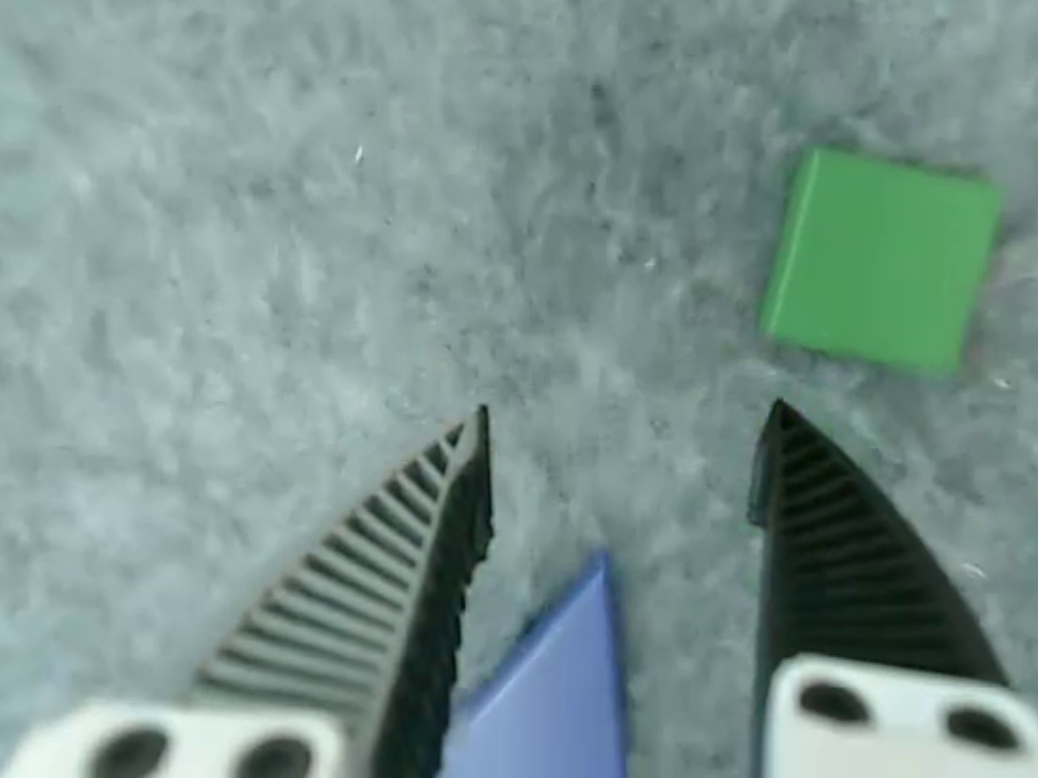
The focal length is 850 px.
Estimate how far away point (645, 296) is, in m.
0.161
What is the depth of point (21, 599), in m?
0.169
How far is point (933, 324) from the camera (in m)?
0.153
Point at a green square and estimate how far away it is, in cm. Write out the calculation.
Position in the image: (886, 242)
Edges: (782, 239), (979, 283)
Span in pixels = sqrt((979 - 782)^2 + (283 - 239)^2) = 202 px
True span ≈ 3.6 cm
Distance = focal length * true span / span in pixels = 850 * 3.6 / 202 = 15.1 cm
